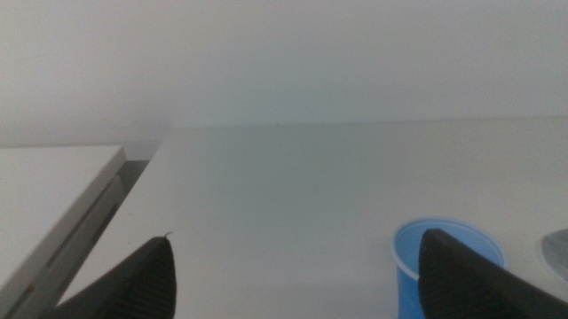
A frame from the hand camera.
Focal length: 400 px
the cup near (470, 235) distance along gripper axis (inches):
5.7
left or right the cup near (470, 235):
right
